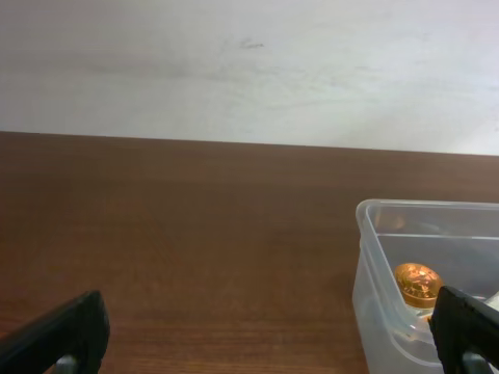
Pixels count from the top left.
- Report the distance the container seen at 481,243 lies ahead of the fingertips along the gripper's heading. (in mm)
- 168 millimeters
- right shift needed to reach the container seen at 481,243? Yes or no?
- yes
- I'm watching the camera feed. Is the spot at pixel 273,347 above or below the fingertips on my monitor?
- below
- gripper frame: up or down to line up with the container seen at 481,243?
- down
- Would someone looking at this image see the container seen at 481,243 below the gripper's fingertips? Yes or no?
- no
